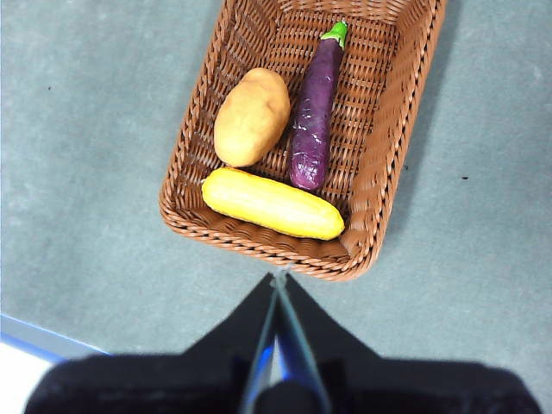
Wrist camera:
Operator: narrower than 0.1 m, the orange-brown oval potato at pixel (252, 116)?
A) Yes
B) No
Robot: A
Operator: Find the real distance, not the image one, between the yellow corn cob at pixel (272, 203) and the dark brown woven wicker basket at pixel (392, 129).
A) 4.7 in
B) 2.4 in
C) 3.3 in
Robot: A
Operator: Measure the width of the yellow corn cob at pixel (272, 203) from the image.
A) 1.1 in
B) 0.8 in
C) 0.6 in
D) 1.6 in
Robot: D
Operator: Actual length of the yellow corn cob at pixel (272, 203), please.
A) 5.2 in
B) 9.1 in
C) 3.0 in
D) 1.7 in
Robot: A
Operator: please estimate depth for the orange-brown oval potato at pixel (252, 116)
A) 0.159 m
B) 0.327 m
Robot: B
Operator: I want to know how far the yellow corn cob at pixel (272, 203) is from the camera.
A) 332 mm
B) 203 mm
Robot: A
